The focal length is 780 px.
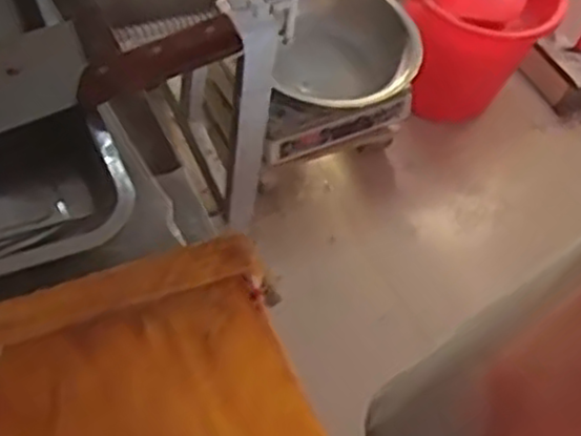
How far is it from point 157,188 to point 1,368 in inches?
7.33

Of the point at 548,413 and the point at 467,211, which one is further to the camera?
the point at 467,211

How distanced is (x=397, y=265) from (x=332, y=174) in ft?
0.829

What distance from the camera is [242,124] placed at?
1291 mm

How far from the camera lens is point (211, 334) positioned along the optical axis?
445mm

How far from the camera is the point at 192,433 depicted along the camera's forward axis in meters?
0.421

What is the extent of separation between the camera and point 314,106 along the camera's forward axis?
158.7 cm

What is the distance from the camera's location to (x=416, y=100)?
5.800ft

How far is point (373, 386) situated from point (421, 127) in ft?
1.910

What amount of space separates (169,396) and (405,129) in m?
1.406

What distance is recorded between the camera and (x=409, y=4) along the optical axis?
1.772 m

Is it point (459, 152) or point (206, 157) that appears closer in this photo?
point (206, 157)

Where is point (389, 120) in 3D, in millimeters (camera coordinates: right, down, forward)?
(208, -209, 1717)

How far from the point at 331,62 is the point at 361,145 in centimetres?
20.6

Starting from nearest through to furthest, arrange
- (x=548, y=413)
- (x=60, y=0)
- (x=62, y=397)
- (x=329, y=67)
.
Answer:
(x=548, y=413) → (x=62, y=397) → (x=60, y=0) → (x=329, y=67)

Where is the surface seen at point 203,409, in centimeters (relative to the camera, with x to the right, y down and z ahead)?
(-4.9, 10.7, 42.8)

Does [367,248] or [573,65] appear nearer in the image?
[367,248]

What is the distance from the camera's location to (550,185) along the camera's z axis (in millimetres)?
1893

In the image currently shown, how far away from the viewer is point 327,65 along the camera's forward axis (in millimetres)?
1619

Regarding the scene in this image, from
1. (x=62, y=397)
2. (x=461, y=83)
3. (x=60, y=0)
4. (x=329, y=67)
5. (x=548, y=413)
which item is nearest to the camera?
(x=548, y=413)

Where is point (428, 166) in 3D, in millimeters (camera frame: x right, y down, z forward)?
(302, -113, 1788)

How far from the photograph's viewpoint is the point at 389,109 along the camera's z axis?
169.2 centimetres

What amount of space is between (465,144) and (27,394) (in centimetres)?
155.4
